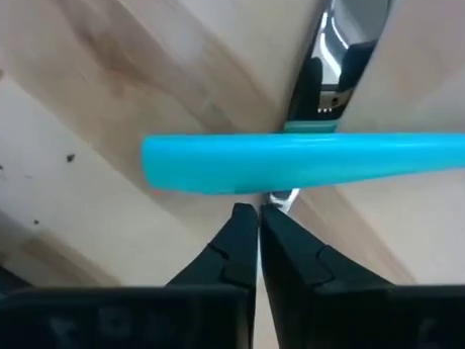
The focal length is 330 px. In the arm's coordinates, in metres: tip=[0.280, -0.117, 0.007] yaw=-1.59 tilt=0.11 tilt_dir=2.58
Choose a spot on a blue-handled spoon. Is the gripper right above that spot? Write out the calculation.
Blue-handled spoon: at (315, 163)
Going straight down, the gripper lands at: (264, 200)
Offset right in the image: about 0.015 m
Offset up in the image: about 0.022 m
Image right, in the arm's axes = (cos(yaw), sin(yaw)) = (cos(-1.59), sin(-1.59)) = (-0.019, -1.000)
Image up, in the arm's axes = (-sin(yaw), cos(yaw)) = (1.000, -0.019)
Move = offset right * image right + offset up * image up = 0.015 * (-0.019, -1.000) + 0.022 * (1.000, -0.019) = (0.022, -0.015) m
New position = tip + move = (0.280, -0.117) + (0.022, -0.015) = (0.302, -0.132) m
Length of the move = sqrt(0.022^2 + (-0.015)^2) = 0.027 m
Lined up (within 0.02 m)? 0.027 >= 0.02, so no
